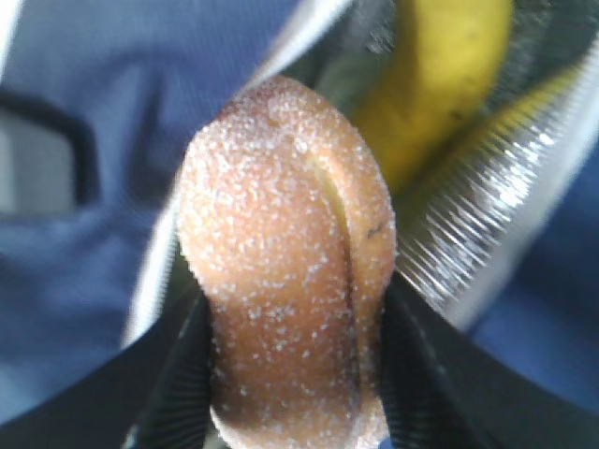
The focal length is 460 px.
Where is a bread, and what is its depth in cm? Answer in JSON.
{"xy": [286, 271], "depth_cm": 9.5}
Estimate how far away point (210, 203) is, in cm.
9.8
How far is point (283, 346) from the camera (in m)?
0.099
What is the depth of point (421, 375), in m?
0.080
